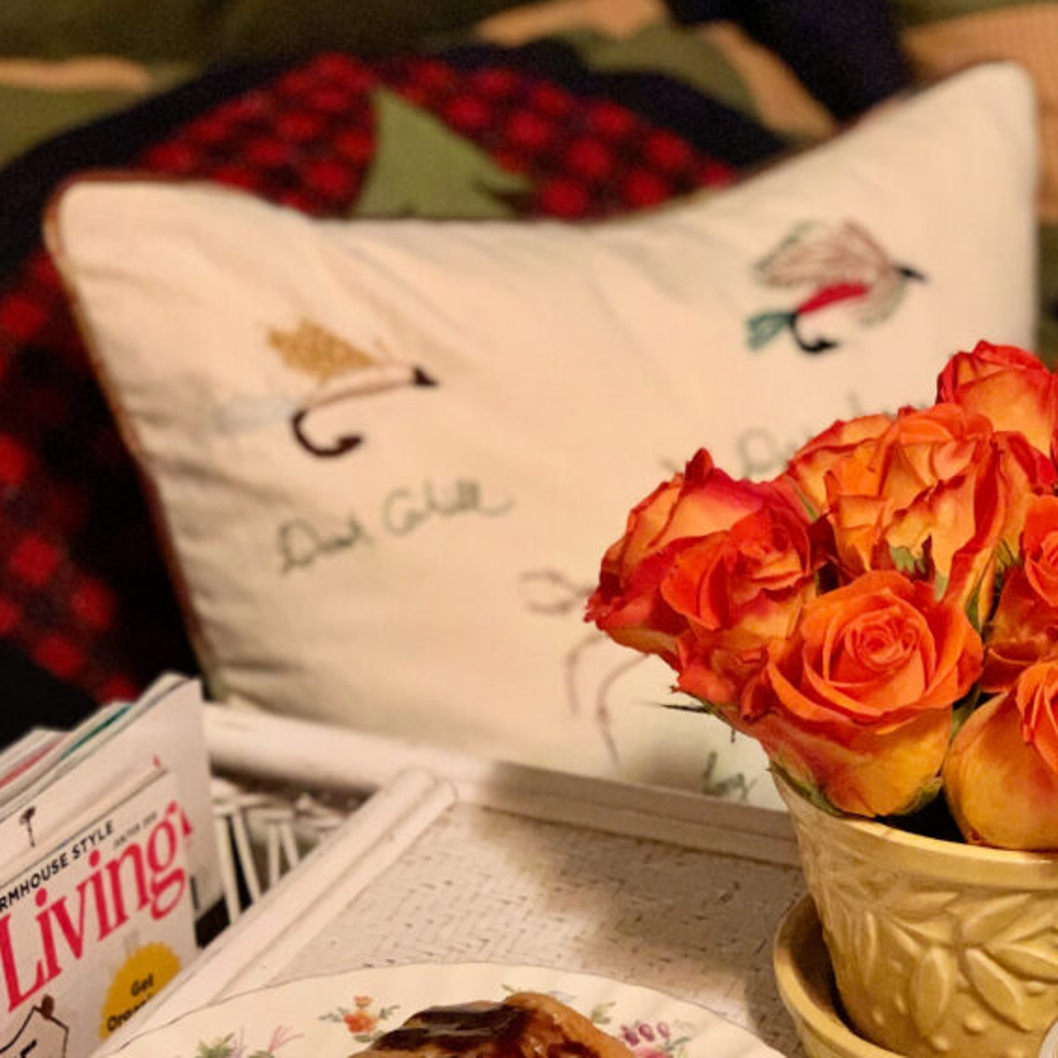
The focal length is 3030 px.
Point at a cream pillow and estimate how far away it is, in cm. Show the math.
Pixel: (523, 409)
Endpoints: (163, 525), (1034, 241)
Span in pixels = sqrt((1034 - 163)^2 + (525 - 241)^2) = 916 px
True span: about 36.7 cm
Depth = focal length * true span / span in pixels = 3030 * 36.7 / 916 = 121.4 cm
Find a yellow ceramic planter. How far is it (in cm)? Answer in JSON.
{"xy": [1012, 932], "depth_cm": 89.1}
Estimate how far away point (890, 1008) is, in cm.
93.4
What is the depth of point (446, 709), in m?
1.214
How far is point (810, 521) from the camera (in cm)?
92.1
